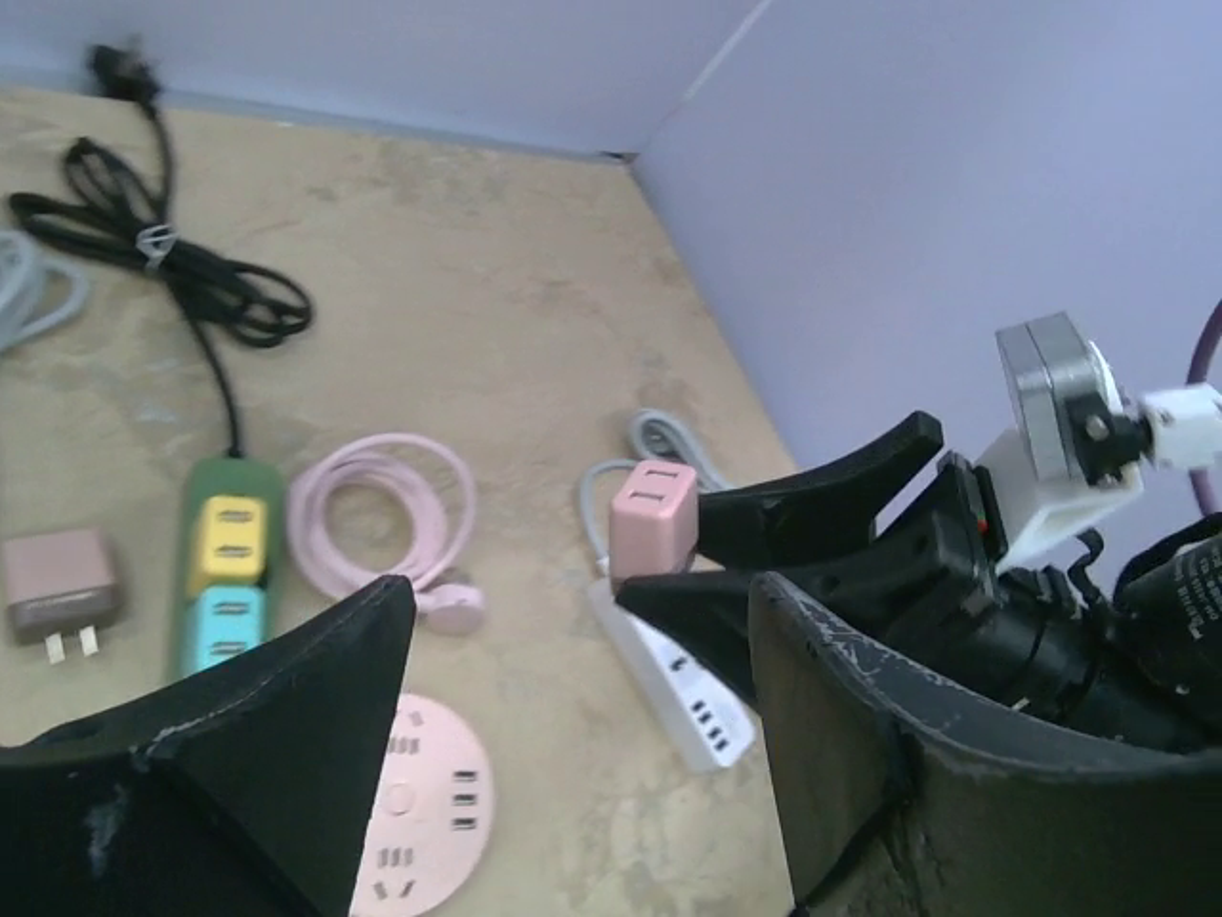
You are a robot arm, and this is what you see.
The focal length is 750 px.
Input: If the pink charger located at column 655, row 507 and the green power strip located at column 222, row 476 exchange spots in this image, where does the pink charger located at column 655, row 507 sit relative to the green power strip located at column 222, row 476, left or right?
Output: left
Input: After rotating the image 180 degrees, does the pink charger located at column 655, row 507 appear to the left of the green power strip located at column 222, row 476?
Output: yes
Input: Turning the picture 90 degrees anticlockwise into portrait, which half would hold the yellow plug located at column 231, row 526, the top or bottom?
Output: bottom
